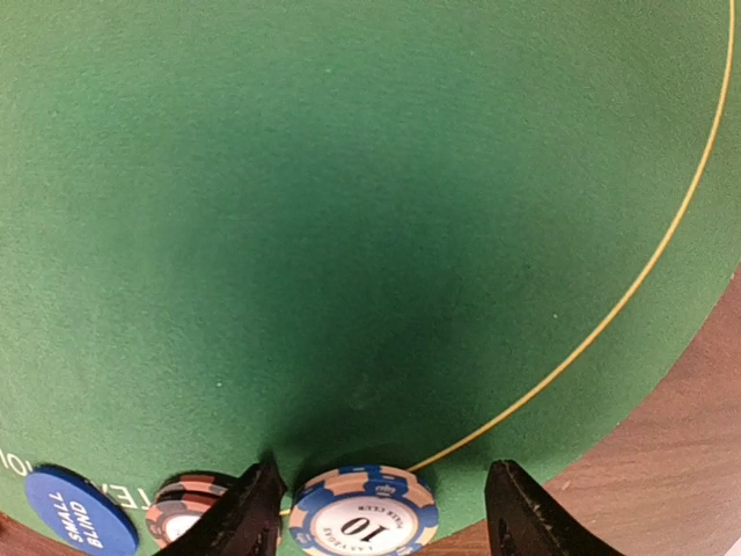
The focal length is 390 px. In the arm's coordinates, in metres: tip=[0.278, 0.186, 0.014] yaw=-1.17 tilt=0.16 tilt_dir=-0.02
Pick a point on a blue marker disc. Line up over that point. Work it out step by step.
Blue marker disc: pixel (78, 512)
Where the gripper would land: (382, 485)
Error right in the picture ~ -0.105 m
Error up in the picture ~ -0.023 m
Picture right, in the arm's axes = (cos(yaw), sin(yaw)) = (cos(-1.17), sin(-1.17)) = (0.390, -0.921)
Picture up, in the arm's axes = (-sin(yaw), cos(yaw)) = (0.921, 0.390)
Move = error right * picture right + error up * picture up = -0.105 * (0.390, -0.921) + (-0.023) * (0.921, 0.390) = (-0.062, 0.088) m
New position = tip + move = (0.278, 0.186) + (-0.062, 0.088) = (0.216, 0.274) m
Length of the move = sqrt((-0.062)**2 + 0.088**2) = 0.108 m
Lined up to begin with (within 0.02 m)? 0.108 >= 0.02, so no
